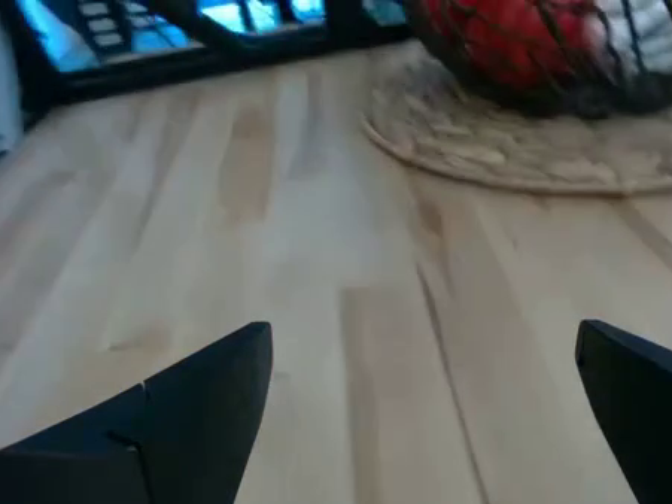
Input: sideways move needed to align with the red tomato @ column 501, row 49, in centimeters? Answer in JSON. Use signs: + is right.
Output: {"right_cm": 6.0}
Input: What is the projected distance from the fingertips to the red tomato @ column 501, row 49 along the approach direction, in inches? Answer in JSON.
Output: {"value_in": 10.1}
